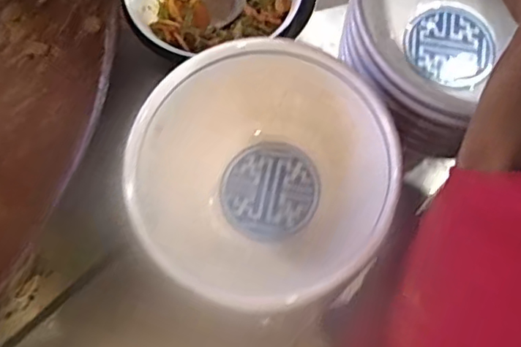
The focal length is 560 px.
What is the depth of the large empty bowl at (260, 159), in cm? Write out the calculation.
Edges: (122, 175), (400, 175)
True size ≈ 22.1 cm
Size in the image = 400 - 122 = 278 px
Depth = focal length × true size / size in the image = 560 × 22.1 / 278 = 44.5 cm
